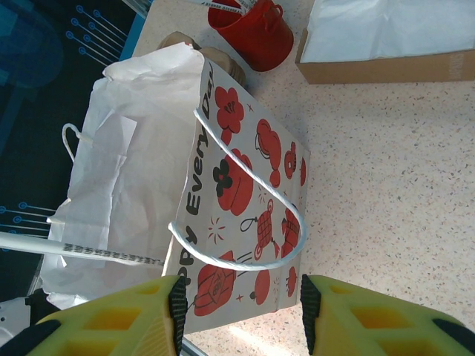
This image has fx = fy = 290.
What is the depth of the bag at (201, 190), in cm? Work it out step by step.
Physical span ≈ 27.4 cm
Endpoints: (72, 166), (304, 210)
Apparent span = √((304 − 72)² + (210 − 166)²) = 236 px
Distance from the camera = focal length × physical span / apparent span = 290 × 27.4 / 236 = 33.7 cm
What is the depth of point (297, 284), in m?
0.38
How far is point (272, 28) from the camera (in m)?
0.43
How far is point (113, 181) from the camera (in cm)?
29.3
